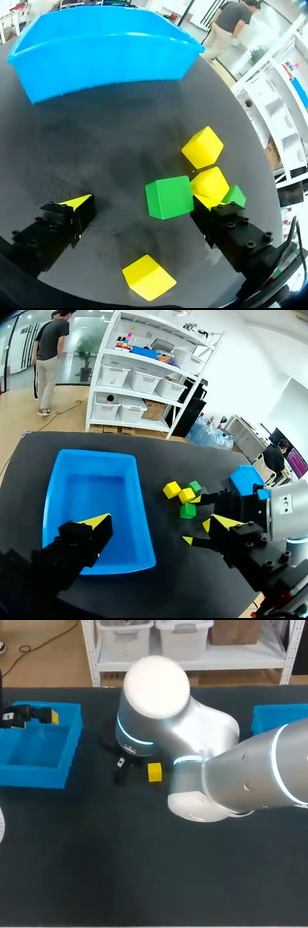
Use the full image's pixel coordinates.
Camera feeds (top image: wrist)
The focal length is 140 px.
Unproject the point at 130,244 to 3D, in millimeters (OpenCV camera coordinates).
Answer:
(-18, 75, 94)

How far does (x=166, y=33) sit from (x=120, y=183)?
9.55 inches

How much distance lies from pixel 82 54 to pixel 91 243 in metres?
0.161

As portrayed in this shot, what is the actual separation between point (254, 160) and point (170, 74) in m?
0.199

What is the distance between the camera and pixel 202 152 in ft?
0.412

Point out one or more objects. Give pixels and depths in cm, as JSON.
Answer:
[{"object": "green cube", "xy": [168, 198], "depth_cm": 9.4}, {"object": "yellow cube", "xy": [210, 182], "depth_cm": 11.0}]

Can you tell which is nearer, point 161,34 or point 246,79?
point 161,34

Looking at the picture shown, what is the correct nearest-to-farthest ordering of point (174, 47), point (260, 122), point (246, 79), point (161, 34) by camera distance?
point (174, 47)
point (161, 34)
point (246, 79)
point (260, 122)

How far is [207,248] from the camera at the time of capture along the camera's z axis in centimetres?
11.3

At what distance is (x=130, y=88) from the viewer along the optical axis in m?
0.147

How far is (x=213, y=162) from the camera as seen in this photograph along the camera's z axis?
12.4 centimetres

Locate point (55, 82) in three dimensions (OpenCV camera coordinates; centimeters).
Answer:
(-9.8, -7.1, 9.5)

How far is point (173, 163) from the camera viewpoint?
0.439 ft

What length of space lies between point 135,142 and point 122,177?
3.5 cm

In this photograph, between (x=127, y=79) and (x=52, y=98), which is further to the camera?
(x=127, y=79)

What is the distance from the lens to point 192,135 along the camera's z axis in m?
0.155

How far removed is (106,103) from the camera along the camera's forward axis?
128 millimetres

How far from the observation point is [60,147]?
9.8 cm
